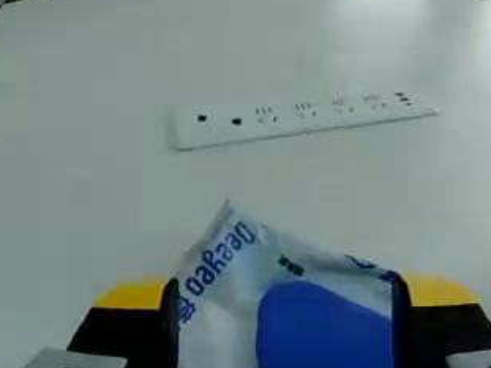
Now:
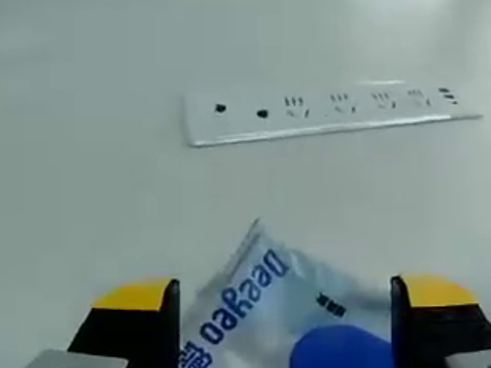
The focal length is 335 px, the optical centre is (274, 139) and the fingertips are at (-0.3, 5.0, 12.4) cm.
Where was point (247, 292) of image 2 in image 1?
[222, 253]
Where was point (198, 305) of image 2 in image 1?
[183, 264]
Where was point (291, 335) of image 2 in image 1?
[258, 291]
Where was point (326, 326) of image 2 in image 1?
[287, 283]
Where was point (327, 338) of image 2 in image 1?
[290, 294]
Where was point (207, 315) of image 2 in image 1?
[191, 271]
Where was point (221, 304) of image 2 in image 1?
[202, 262]
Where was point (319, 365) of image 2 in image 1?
[283, 314]
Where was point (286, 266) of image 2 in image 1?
[254, 235]
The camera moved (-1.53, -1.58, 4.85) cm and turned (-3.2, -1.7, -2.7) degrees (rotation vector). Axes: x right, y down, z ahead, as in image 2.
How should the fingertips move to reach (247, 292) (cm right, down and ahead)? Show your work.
In image 1: (222, 253)
Lens distortion: too large to triangulate
Estimated depth ≈ 14.5 cm
Right of the camera ≈ -1.3 cm
Down from the camera ≈ 7.2 cm
Offset = (right, down, depth) - fingertips = (-1.3, 7.2, 14.5) - (-0.3, 5.0, 12.4) = (-1.0, 2.2, 2.1) cm
Between the fingers? no
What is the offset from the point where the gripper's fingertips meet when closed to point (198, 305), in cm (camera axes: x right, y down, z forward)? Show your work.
In image 1: (183, 264)
Lens distortion: too large to triangulate
Estimated depth ≈ 14.1 cm
Right of the camera ≈ -3.6 cm
Down from the camera ≈ 7.9 cm
Offset = (right, down, depth) - fingertips = (-3.6, 7.9, 14.1) - (-0.3, 5.0, 12.4) = (-3.3, 2.9, 1.7) cm
Between the fingers? no
